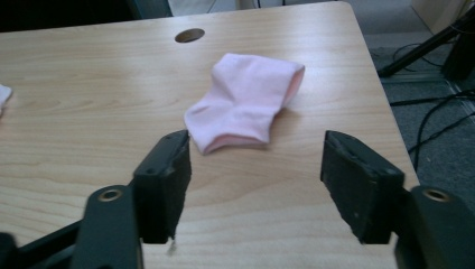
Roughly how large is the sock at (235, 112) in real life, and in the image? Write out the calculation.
True size ≈ 10.6 cm
Endpoints: (215, 150), (266, 57)
Apparent size = √((266 − 215)² + (150 − 57)²) = 106 px
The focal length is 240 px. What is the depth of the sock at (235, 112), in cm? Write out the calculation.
Distance = focal length × true size ÷ apparent size = 240 × 10.6 ÷ 106 = 24.0 cm
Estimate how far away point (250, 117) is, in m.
0.21
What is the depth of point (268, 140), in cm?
20.6
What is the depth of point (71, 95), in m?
0.32
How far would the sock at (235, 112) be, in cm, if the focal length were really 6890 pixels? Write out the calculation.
Distance = focal length × true size ÷ apparent size = 6890 × 10.6 ÷ 106 = 689.0 cm
